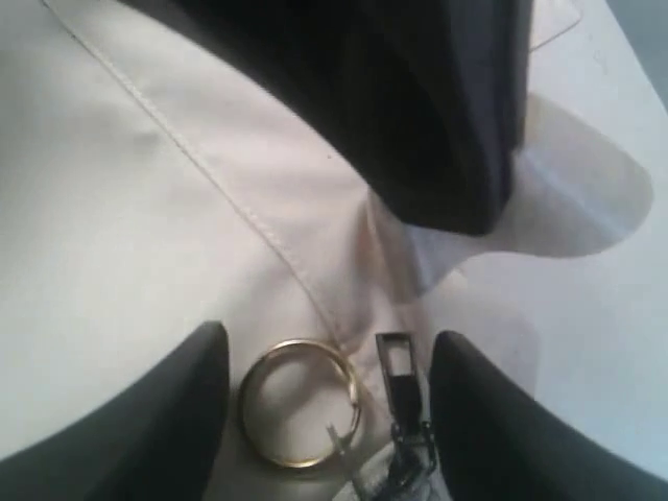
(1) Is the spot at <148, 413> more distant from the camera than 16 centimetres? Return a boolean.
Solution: False
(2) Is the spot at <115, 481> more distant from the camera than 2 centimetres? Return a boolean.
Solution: True
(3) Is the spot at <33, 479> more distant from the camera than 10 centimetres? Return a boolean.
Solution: False
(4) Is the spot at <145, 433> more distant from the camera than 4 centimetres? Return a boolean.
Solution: True
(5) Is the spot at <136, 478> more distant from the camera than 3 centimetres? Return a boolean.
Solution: True
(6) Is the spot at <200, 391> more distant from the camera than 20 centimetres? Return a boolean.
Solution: False
